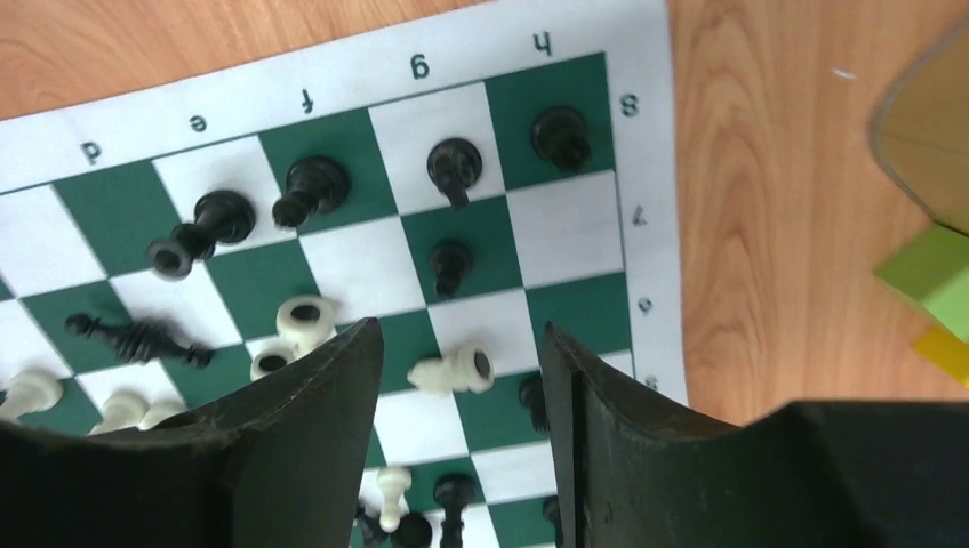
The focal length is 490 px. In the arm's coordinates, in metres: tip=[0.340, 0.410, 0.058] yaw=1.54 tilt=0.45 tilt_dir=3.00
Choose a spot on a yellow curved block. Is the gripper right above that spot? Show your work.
Yellow curved block: at (939, 347)
Where the gripper would land: (459, 283)
Offset right in the image ≈ 0.182 m
Offset up in the image ≈ -0.028 m
Image right, in the arm's axes = (cos(yaw), sin(yaw)) = (cos(1.54), sin(1.54)) = (0.031, 1.000)
Image up, in the arm's axes = (-sin(yaw), cos(yaw)) = (-1.000, 0.031)
Move = offset right * image right + offset up * image up = 0.182 * (0.031, 1.000) + (-0.028) * (-1.000, 0.031) = (0.034, 0.181) m
Target = tip + move = (0.340, 0.410) + (0.034, 0.181) = (0.374, 0.591) m
Distance to move = sqrt(0.034^2 + 0.181^2) = 0.184 m
Lined up (within 0.02 m)? 0.184 >= 0.02, so no
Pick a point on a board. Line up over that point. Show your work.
Board: at (112, 162)
Where the gripper would land: (459, 283)
Offset right in the image ≈ -0.112 m
Offset up in the image ≈ 0.046 m
Image right, in the arm's axes = (cos(yaw), sin(yaw)) = (cos(1.54), sin(1.54)) = (0.031, 1.000)
Image up, in the arm's axes = (-sin(yaw), cos(yaw)) = (-1.000, 0.031)
Move = offset right * image right + offset up * image up = -0.112 * (0.031, 1.000) + 0.046 * (-1.000, 0.031) = (-0.049, -0.111) m
Target = tip + move = (0.340, 0.410) + (-0.049, -0.111) = (0.291, 0.299) m
Distance to move = sqrt((-0.049)^2 + (-0.111)^2) = 0.121 m
Lined up before moving (within 0.02 m)? 0.121 >= 0.02, so no
